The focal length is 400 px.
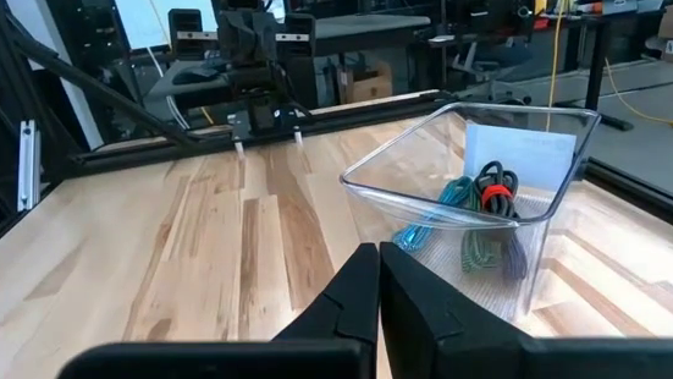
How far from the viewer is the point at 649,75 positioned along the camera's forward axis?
3739mm

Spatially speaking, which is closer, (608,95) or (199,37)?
(199,37)

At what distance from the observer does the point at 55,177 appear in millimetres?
678

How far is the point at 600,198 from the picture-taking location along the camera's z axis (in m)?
0.423

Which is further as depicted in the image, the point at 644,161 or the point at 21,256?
the point at 644,161

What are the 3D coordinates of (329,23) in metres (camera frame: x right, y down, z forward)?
(-0.023, -0.541, 1.289)

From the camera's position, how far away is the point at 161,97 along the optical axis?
3.261ft

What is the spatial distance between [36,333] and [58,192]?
363 millimetres

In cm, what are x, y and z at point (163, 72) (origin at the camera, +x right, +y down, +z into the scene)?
(-125.4, -84.5, 287.0)

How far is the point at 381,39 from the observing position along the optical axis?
1077 millimetres

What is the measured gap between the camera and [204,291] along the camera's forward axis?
0.369 metres

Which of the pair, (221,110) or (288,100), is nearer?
(288,100)

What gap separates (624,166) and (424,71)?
4.362ft

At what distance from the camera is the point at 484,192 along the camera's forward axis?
381 mm

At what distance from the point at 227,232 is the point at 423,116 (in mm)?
462

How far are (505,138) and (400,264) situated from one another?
1.290 feet

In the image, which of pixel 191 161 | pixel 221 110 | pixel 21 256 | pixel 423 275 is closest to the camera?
pixel 423 275

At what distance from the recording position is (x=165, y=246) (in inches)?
17.69

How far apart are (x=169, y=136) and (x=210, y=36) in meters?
0.242

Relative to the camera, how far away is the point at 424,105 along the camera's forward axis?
77.4cm

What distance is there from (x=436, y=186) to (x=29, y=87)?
0.638m

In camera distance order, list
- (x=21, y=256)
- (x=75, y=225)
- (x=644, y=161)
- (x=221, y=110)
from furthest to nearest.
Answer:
1. (x=644, y=161)
2. (x=221, y=110)
3. (x=75, y=225)
4. (x=21, y=256)

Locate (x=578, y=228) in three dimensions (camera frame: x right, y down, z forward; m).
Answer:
(0.238, 0.038, 0.382)
